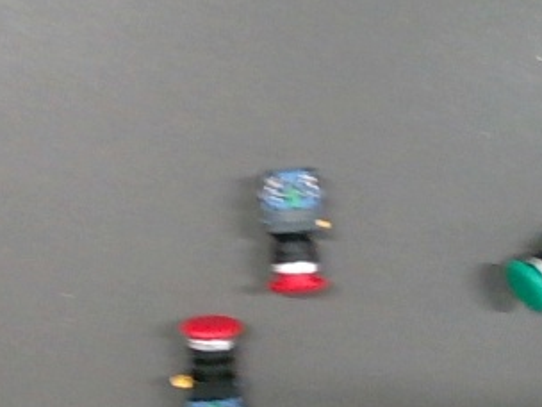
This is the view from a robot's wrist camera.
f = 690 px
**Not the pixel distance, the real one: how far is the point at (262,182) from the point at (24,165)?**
159 millimeters

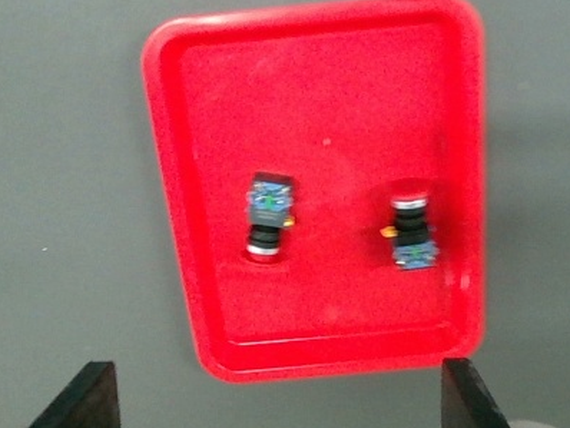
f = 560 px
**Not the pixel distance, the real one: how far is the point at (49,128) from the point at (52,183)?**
51 millimeters

